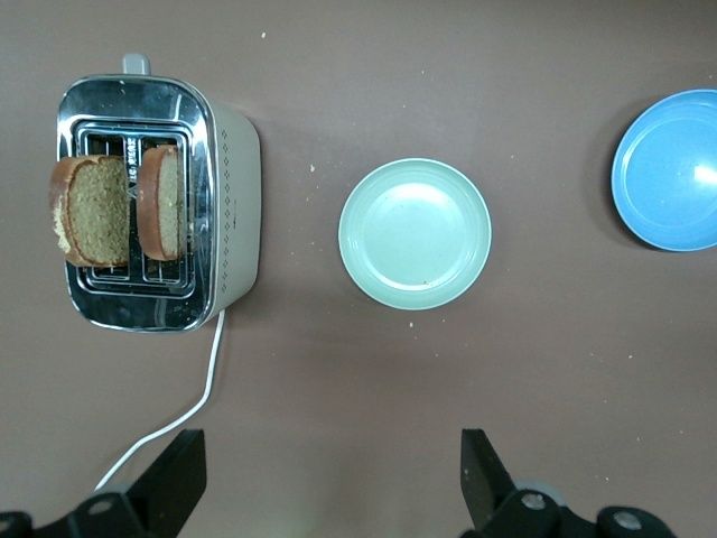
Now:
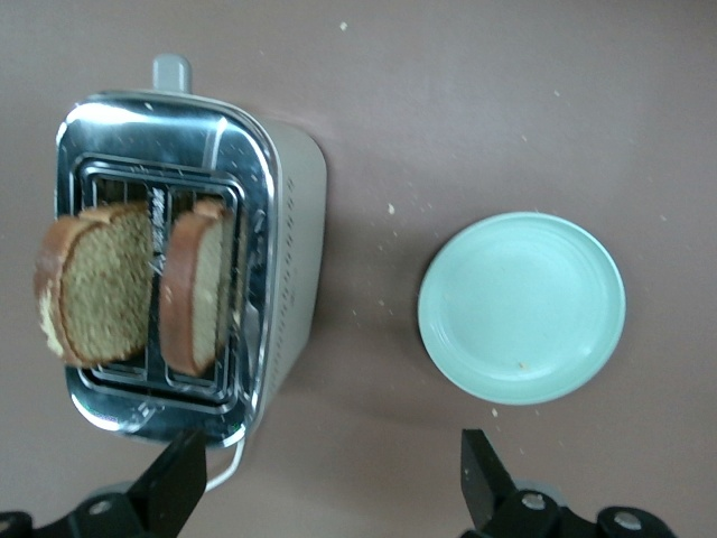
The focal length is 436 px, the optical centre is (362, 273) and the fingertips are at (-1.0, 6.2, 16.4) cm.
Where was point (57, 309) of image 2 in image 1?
[66, 215]
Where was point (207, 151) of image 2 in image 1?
[163, 109]
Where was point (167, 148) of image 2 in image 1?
[136, 109]
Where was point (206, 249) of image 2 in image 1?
[165, 168]
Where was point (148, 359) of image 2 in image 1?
[130, 265]
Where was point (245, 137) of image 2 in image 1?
[188, 97]
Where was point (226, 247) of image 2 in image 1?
[181, 176]
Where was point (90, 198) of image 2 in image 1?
[83, 149]
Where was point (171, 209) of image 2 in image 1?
[141, 151]
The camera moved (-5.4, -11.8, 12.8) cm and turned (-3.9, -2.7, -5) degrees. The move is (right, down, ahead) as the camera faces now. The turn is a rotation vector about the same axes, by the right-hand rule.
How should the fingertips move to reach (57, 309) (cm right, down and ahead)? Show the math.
Same point in image 1: (66, 215)
Lens distortion: small
Without the rotation = (66, 215) rotated by (3.9, 2.7, 5) degrees = (99, 162)
Disparity in y = 162 - 309 = -147 px
Pixels from centre = 162 - 273 = -111 px
Depth = (focal length * move down - pixels from centre * move ahead) / disparity = (436 * (-11.8) - (-111) * 12.8) / (-147) = (-5144.8 - (-1420.8)) / (-147) = -3724 / (-147) = 25.3 cm
Right of the camera ≈ -17.9 cm
Down from the camera ≈ 2.1 cm
From the fingertips = (right, down, depth) - fingertips = (-17.9, 2.1, 25.3) - (-1.0, 6.2, 16.4) = (-16.9, -4.1, 8.9) cm
Between the fingers? no
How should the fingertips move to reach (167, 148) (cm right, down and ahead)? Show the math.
Same point in image 1: (136, 109)
Lens distortion: small
Without the rotation = (136, 109) rotated by (3.9, 2.7, 5) degrees = (172, 60)
Disparity in y = 60 - 148 = -88 px
Pixels from centre = 60 - 273 = -213 px
Depth = (focal length * move down - pixels from centre * move ahead) / disparity = (436 * (-11.8) - (-213) * 12.8) / (-88) = (-5144.8 - (-2726.4)) / (-88) = -2418.4 / (-88) = 27.5 cm
Right of the camera ≈ -12.4 cm
Down from the camera ≈ -7.9 cm
From the fingertips = (right, down, depth) - fingertips = (-12.4, -7.9, 27.5) - (-1.0, 6.2, 16.4) = (-11.4, -14.1, 11.1) cm
Between the fingers? no
